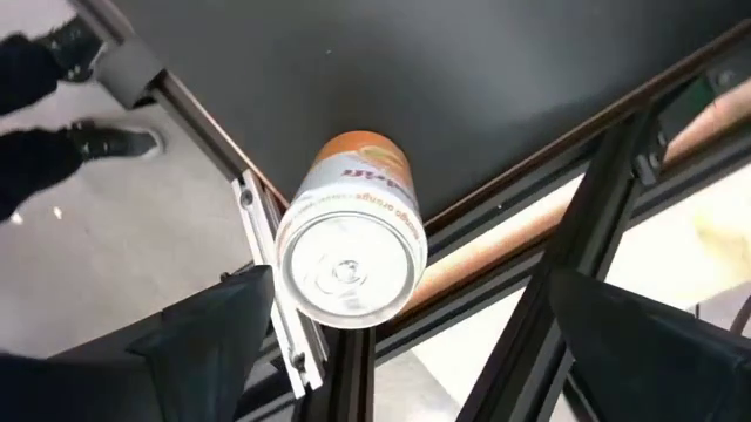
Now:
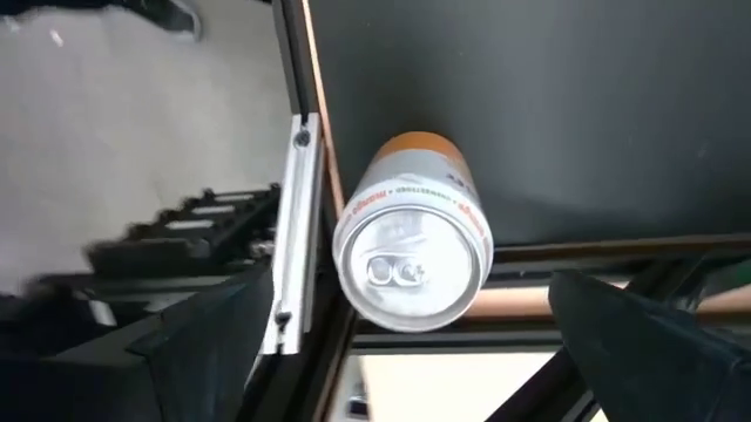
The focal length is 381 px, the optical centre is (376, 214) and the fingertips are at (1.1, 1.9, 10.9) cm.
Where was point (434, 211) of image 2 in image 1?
[336, 214]
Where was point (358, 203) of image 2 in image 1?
[278, 238]
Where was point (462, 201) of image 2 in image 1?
[360, 190]
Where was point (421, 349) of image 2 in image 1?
[440, 327]
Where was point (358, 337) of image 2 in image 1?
[378, 345]
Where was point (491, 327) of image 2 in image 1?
[494, 273]
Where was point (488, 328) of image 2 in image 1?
[493, 275]
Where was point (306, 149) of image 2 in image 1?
[254, 204]
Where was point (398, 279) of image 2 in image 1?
[344, 283]
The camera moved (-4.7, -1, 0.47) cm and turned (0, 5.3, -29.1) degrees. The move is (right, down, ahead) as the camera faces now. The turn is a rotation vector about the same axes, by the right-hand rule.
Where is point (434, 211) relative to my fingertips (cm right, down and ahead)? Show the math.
Same point in image 1: (336, 214)
Lens distortion: small
Without the rotation = (336, 214) rotated by (0, -5.3, 29.1) degrees = (307, 185)
Shift in x = 307 - 434 = -127 px
Pixels from centre = 307 - 376 = -69 px
Depth = (focal length * move right - pixels from centre * move ahead) / shift = (381 * (-4.7) - (-69) * 0.47) / (-127) = (-1790.7 - (-32.43)) / (-127) = -1758.27 / (-127) = 13.8 cm
Right of the camera = (x - centre x) * depth / focal length = (434 - 376) * 13.8 / 381 = 2.1 cm
Down from the camera = (y - centre y) * depth / focal length = (211 - 214) * 13.8 / 381 = -0.1 cm
From the fingertips = (right, down, depth) - fingertips = (2.1, -0.1, 13.8) - (1.1, 1.9, 10.9) = (1.0, -2.0, 2.9) cm
Would the fingertips close on that exact spot? no
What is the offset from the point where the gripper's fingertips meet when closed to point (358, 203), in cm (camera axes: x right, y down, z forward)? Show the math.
Same point in image 1: (278, 238)
Lens distortion: small
Without the rotation = (278, 238) rotated by (0, -5.3, 29.1) degrees = (242, 178)
Shift in x = 242 - 358 = -116 px
Pixels from centre = 242 - 376 = -134 px
Depth = (focal length * move right - pixels from centre * move ahead) / shift = (381 * (-4.7) - (-134) * 0.47) / (-116) = (-1790.7 - (-62.98)) / (-116) = -1727.72 / (-116) = 14.9 cm
Right of the camera = (x - centre x) * depth / focal length = (358 - 376) * 14.9 / 381 = -0.7 cm
Down from the camera = (y - centre y) * depth / focal length = (203 - 214) * 14.9 / 381 = -0.4 cm
From the fingertips = (right, down, depth) - fingertips = (-0.7, -0.4, 14.9) - (1.1, 1.9, 10.9) = (-1.8, -2.3, 4.0) cm
Would the fingertips close on that exact spot? no
